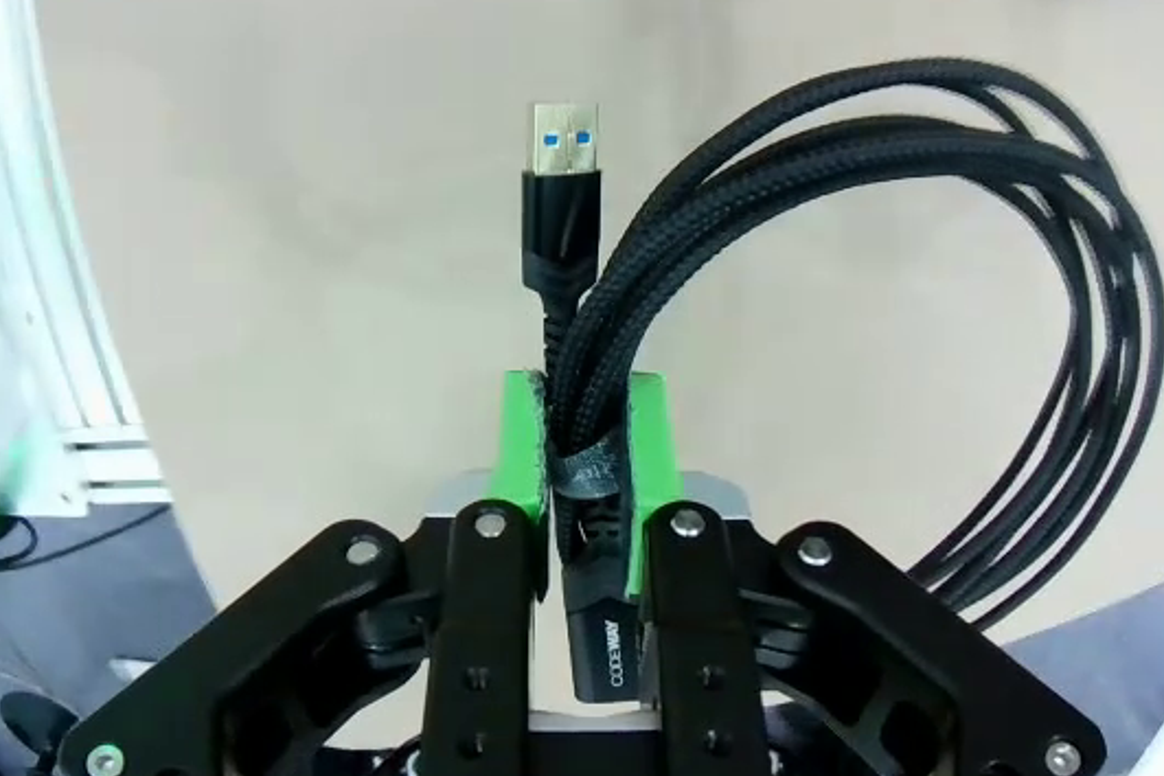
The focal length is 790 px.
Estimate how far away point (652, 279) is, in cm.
13.4
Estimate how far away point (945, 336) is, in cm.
28.1
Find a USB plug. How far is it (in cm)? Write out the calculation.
Position in the image: (564, 161)
Opposite edges: (561, 104), (561, 338)
Span in pixels = 338 - 104 = 234 px
Actual span ≈ 4.2 cm
Distance = focal length · actual span / span in pixels = 790 · 4.2 / 234 = 14.2 cm
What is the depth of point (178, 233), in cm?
25.2
